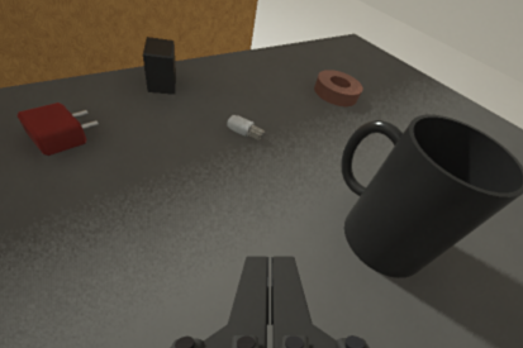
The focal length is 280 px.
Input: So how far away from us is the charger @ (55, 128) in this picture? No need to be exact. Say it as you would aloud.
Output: twenty-three centimetres
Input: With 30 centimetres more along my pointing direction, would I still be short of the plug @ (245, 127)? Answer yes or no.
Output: no
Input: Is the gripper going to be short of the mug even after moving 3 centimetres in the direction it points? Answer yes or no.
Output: yes
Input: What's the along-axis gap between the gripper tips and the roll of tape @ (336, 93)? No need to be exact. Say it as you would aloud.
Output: thirty-one centimetres
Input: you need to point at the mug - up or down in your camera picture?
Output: up
